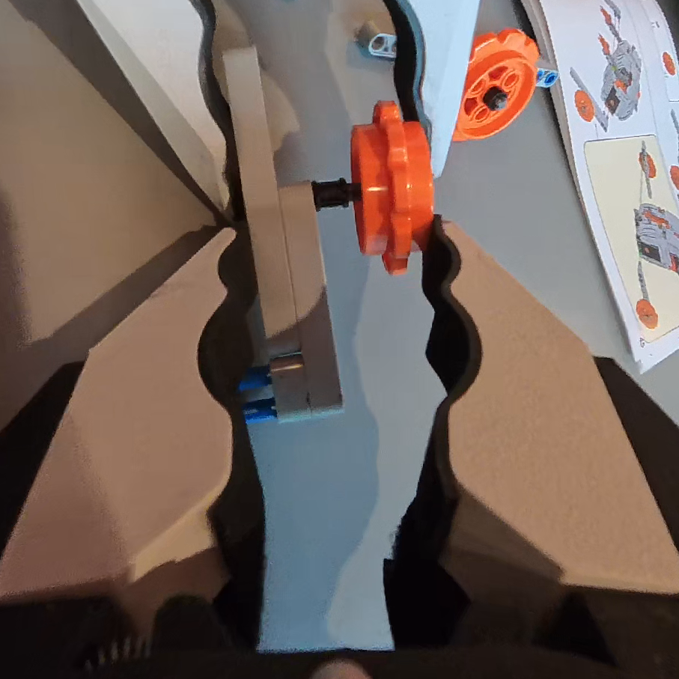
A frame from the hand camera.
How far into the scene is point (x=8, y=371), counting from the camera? 12.1 cm
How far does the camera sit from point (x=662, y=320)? 26.2 cm
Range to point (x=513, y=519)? 7.1 cm
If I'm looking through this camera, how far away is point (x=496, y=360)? 9.2 cm
